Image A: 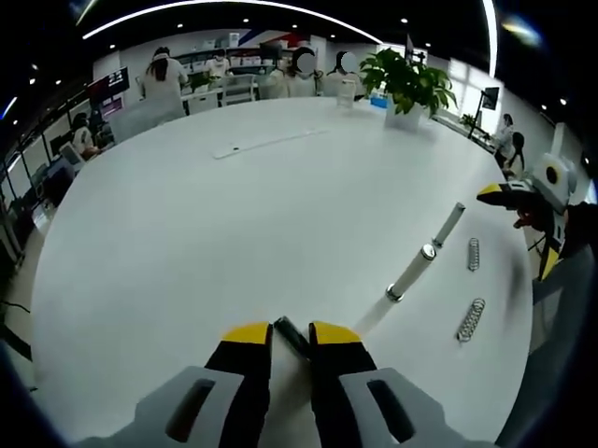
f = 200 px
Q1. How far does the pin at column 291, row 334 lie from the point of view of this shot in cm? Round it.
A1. 12 cm.

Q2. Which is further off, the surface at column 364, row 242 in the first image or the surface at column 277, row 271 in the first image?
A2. The surface at column 364, row 242 in the first image.

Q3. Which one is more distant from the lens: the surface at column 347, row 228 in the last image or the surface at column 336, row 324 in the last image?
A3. The surface at column 347, row 228 in the last image.

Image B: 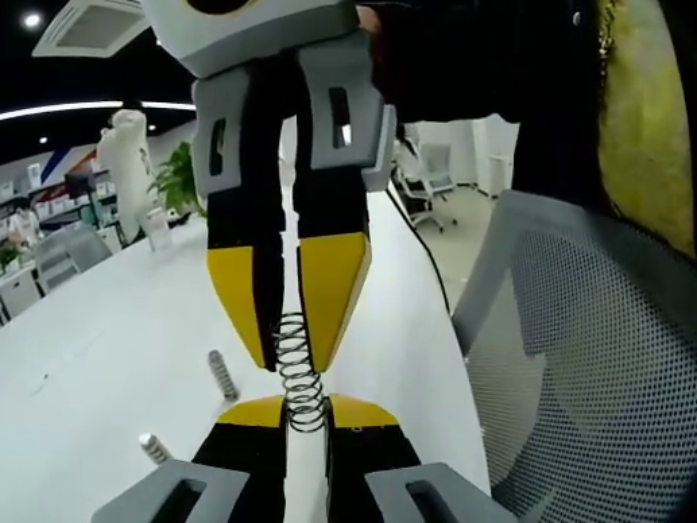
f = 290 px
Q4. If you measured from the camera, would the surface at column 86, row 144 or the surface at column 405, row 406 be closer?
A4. The surface at column 405, row 406.

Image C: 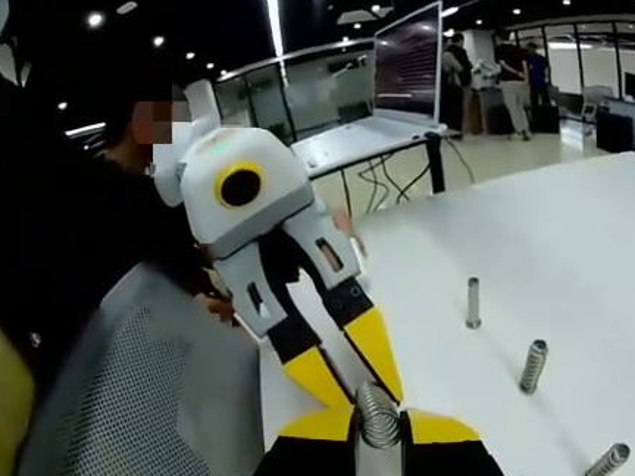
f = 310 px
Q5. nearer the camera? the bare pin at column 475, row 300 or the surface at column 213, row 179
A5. The surface at column 213, row 179.

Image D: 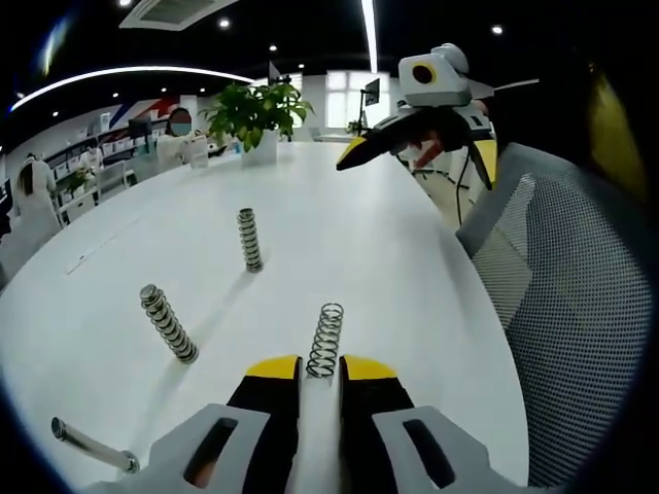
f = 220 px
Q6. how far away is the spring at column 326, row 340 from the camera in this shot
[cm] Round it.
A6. 14 cm.

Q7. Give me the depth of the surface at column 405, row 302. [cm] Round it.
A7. 17 cm.

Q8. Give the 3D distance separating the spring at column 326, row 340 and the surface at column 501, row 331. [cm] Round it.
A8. 15 cm.

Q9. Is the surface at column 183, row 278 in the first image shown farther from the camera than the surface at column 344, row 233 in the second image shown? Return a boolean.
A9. True

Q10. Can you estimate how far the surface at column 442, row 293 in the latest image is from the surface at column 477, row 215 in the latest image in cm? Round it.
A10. 16 cm.

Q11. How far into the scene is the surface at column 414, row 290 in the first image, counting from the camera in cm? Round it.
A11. 15 cm.

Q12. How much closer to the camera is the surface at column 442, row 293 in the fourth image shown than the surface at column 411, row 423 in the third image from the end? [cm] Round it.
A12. 3 cm.

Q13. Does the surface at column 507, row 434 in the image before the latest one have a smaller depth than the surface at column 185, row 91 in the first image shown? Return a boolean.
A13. True

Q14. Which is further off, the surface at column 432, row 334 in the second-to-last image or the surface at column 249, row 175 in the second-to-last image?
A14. The surface at column 432, row 334 in the second-to-last image.

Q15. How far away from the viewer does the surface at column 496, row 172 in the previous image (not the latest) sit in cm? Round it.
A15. 260 cm.

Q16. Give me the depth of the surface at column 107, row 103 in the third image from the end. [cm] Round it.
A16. 271 cm.

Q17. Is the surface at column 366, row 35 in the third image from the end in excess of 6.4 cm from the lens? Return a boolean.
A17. True

